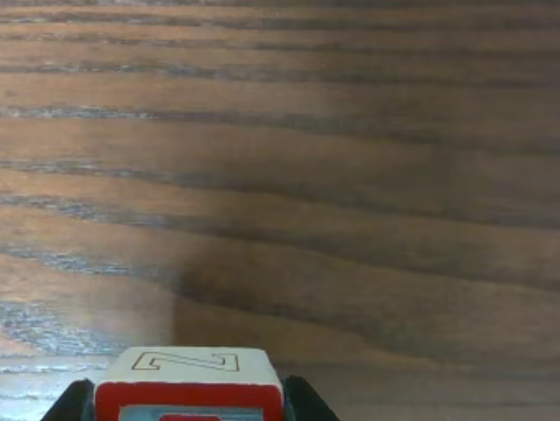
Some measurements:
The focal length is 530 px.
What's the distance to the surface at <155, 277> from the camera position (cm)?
Approx. 13.2cm
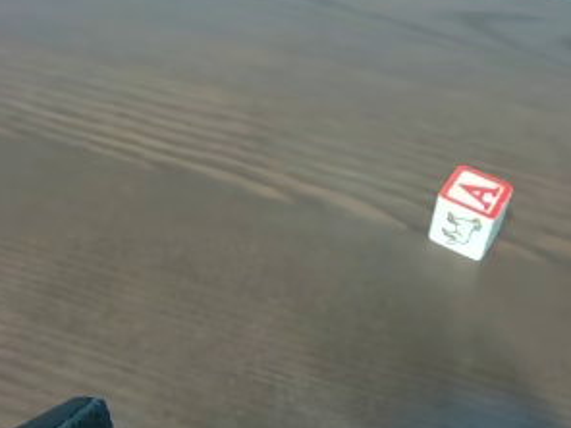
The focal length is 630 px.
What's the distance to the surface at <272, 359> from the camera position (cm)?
Approx. 27.1cm
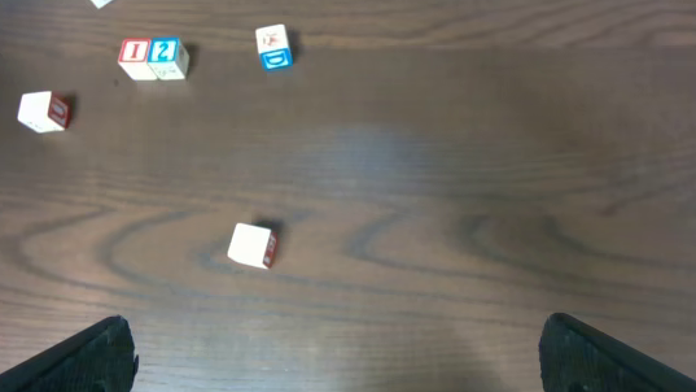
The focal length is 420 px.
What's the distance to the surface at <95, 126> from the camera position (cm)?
Approx. 42.8cm
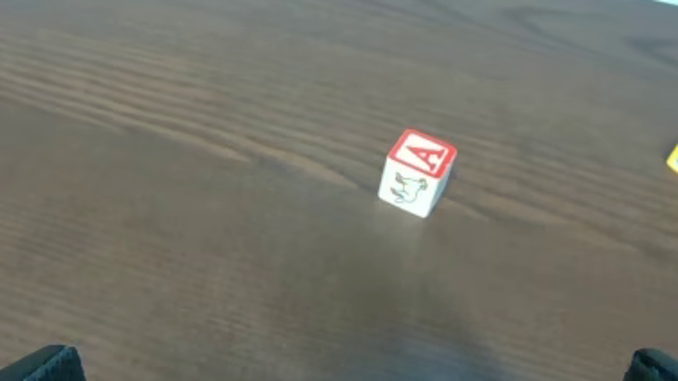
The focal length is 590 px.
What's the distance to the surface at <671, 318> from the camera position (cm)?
Approx. 29.6cm
